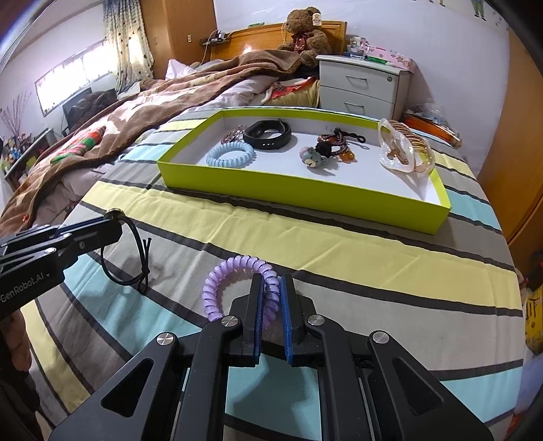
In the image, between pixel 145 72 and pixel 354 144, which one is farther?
pixel 145 72

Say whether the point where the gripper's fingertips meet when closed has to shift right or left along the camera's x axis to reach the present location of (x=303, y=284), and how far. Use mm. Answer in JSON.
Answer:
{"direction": "right", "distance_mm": 20}

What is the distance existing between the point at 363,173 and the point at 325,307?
146mm

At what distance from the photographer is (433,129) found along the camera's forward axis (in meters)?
0.742

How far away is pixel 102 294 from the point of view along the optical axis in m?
0.128

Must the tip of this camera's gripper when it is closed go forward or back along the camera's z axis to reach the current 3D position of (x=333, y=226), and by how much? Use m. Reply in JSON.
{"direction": "forward", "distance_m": 0.028}

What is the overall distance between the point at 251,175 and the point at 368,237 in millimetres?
102

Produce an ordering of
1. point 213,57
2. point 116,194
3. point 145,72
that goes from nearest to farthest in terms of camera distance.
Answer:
point 116,194
point 213,57
point 145,72

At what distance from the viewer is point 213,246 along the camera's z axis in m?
0.155

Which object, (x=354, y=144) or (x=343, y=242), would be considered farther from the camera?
(x=354, y=144)

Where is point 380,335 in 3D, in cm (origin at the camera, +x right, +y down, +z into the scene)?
(4.1, 4.0, 6.3)

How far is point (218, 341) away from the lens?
64 millimetres

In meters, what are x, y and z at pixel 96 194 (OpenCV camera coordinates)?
(-0.255, -0.049, 0.225)

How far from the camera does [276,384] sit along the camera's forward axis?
9.1cm

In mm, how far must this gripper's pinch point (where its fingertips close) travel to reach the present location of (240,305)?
40

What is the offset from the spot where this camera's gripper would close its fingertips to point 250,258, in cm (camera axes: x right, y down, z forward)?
(-1.4, -1.7, 0.6)

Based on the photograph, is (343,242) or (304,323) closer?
(304,323)

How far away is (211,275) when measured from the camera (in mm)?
131

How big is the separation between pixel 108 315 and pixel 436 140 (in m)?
0.504

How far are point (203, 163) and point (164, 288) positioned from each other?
0.154 m

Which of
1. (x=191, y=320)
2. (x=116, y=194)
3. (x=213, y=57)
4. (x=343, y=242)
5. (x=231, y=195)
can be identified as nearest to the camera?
(x=191, y=320)

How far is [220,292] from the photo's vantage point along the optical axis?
13.0cm

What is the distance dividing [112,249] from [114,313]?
0.067 meters

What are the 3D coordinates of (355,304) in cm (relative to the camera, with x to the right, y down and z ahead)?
(5.4, 4.8, 11.7)

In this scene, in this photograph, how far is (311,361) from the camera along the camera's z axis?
0.211ft

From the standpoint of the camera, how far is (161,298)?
12.8cm

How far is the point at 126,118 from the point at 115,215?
0.923 metres
